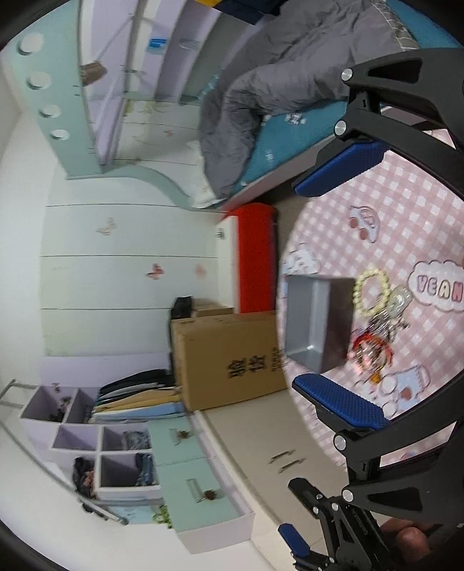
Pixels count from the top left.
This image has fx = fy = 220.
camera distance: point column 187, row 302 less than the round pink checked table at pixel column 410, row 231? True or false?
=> false
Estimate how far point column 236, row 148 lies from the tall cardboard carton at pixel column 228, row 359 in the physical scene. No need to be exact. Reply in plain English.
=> My estimate is 1138 mm.
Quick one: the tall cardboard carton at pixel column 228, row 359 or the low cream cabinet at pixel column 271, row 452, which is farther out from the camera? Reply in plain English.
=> That would be the tall cardboard carton.
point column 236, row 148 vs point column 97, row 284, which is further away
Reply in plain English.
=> Point column 97, row 284 is further away.
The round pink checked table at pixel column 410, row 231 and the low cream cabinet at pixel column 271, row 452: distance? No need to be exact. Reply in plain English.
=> Close to 904 mm.
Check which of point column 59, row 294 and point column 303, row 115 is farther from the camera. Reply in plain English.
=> I think point column 59, row 294.
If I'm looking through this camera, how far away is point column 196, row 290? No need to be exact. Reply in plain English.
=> Somewhere near 1706 mm.
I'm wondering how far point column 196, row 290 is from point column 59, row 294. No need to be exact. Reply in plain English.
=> Around 1097 mm.
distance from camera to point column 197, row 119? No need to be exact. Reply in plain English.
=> Estimated at 1582 mm.
